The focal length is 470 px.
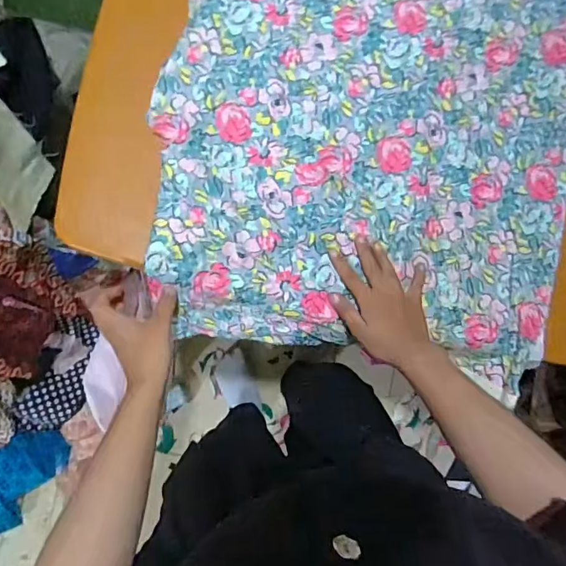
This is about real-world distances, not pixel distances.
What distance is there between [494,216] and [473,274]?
0.079 metres

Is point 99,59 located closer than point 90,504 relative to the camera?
No

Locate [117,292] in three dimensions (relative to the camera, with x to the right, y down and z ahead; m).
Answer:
(-0.190, 0.010, 0.532)

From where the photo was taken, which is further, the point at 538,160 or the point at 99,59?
the point at 538,160

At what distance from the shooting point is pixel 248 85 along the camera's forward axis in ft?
1.805

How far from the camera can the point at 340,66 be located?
56.9 cm

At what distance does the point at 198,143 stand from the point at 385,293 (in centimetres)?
28.1

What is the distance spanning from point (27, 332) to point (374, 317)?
63.9 centimetres

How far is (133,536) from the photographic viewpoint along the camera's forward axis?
15.58 inches

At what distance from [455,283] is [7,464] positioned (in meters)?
1.072

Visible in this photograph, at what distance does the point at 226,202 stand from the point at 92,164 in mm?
178

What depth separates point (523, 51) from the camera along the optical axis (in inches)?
23.57

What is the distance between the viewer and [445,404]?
1.526ft

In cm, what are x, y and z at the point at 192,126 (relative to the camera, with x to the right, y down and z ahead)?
(-10.6, -18.3, 54.2)

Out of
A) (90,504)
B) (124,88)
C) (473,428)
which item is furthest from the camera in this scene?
(124,88)

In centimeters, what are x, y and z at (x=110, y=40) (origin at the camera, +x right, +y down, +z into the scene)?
(-20.9, -29.4, 55.8)

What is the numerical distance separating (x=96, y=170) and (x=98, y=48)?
0.144 metres

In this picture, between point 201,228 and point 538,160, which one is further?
point 538,160

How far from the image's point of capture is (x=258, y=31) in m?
0.552

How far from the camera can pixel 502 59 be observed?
0.596 meters

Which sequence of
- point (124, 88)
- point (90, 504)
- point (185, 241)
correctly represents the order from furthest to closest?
point (124, 88) → point (185, 241) → point (90, 504)

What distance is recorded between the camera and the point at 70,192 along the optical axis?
54.5 cm

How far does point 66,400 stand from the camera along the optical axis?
1.110 metres
